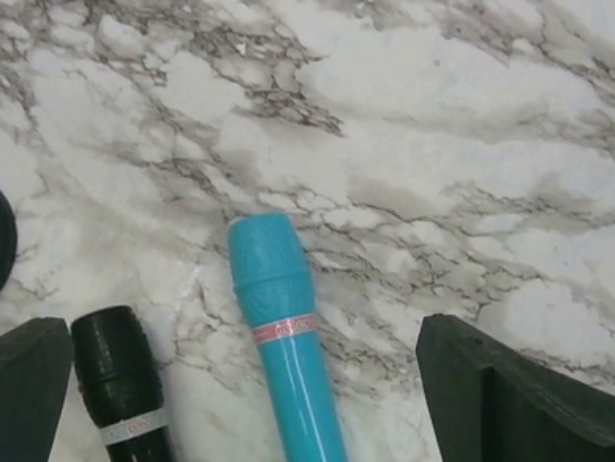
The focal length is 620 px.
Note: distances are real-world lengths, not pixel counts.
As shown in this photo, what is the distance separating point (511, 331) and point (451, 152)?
0.117m

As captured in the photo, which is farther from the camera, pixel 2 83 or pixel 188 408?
pixel 2 83

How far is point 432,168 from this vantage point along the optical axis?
0.401 metres

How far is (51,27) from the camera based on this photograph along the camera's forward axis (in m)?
0.420

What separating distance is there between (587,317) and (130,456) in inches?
10.83

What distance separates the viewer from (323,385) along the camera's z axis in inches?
13.11

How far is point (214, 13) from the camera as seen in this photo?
42.6 centimetres

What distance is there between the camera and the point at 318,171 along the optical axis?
15.67 inches

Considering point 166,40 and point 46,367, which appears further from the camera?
point 166,40

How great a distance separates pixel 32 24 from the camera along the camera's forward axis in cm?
42.0

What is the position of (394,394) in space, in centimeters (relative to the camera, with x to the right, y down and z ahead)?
(5.0, 9.6, 36.3)

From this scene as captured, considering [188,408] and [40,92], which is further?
[40,92]

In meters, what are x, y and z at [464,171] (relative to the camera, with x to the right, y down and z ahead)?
(0.098, -0.037, 0.401)

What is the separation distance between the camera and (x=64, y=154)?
396 mm

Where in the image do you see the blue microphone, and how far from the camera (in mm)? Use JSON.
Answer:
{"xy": [296, 390], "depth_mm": 328}

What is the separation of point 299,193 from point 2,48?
0.752 feet

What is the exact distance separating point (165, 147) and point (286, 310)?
0.467 ft

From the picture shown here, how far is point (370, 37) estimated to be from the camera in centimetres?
42.4
